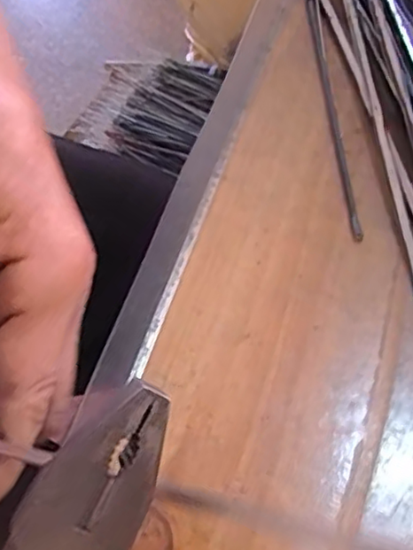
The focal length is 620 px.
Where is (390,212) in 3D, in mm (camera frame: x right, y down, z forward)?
(77, -27, 254)

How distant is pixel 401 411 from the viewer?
219 mm

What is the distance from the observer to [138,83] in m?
0.907

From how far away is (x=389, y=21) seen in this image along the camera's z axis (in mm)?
288

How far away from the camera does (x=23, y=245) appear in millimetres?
186

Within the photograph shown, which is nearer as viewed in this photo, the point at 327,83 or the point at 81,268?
the point at 81,268

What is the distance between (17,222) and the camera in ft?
0.613

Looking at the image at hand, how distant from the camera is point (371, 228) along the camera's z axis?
9.89 inches

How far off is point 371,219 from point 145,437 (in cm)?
16.1

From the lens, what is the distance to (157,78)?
3.047 feet

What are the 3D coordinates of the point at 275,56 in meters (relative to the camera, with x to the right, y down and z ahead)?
(0.034, -0.109, 0.300)

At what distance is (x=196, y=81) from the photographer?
3.030ft

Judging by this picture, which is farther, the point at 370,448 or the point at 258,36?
the point at 258,36

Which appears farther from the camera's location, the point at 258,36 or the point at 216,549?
the point at 258,36

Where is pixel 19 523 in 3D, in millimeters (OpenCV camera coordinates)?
(-34, 45, 119)

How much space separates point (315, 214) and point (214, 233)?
0.043m

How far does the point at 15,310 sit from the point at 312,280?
0.368 ft

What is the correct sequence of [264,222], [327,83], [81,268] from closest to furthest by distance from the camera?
1. [81,268]
2. [264,222]
3. [327,83]

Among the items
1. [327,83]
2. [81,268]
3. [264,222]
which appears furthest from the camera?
[327,83]

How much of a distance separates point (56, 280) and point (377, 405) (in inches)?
4.69

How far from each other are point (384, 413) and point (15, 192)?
145 mm

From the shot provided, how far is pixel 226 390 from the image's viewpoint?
228 mm

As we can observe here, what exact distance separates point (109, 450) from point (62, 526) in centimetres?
1.6
